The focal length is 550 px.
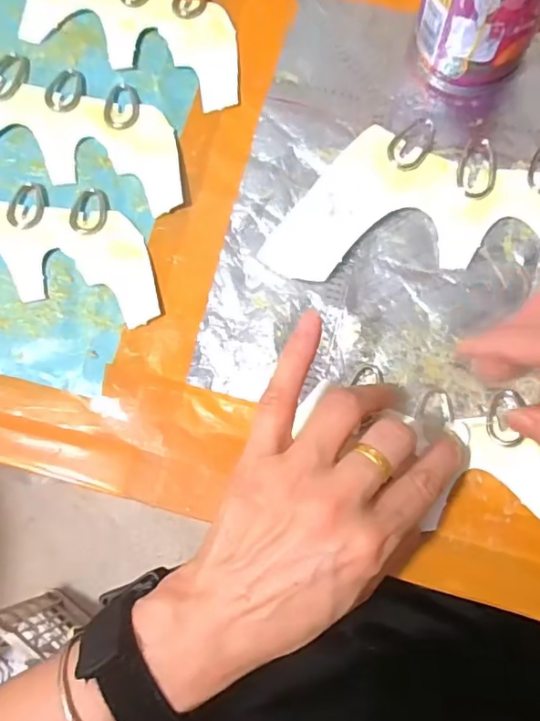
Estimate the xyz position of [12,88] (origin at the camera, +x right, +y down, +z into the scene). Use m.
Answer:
(-0.148, -0.155, 0.340)

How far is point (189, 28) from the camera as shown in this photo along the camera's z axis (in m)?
0.340

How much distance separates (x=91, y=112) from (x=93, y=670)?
29.2cm

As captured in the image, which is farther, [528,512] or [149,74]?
[149,74]

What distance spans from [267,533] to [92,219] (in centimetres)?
20.1

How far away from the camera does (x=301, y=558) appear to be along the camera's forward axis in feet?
0.713

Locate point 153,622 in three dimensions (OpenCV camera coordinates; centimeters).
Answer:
(-5.0, 11.3, 22.8)

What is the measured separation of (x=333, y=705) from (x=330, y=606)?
0.127 metres

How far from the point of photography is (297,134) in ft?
1.055

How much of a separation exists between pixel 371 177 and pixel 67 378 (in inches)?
7.75

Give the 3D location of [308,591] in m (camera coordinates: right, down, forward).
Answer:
(0.016, 0.095, 0.218)

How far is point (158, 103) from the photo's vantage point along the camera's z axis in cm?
33.2

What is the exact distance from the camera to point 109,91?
0.336 m

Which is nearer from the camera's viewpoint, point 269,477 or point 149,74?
point 269,477

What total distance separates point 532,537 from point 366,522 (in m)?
0.111

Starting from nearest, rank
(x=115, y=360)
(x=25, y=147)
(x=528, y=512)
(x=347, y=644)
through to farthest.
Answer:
1. (x=528, y=512)
2. (x=115, y=360)
3. (x=25, y=147)
4. (x=347, y=644)

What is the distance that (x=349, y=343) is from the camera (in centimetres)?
29.6

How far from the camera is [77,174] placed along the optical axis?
328mm

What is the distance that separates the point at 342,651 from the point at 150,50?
1.342ft

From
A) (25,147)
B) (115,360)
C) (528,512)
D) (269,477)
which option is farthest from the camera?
(25,147)

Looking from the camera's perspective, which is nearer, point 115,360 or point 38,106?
point 115,360

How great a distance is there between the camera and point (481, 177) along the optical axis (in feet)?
1.005

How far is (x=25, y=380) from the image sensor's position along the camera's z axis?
0.301 m
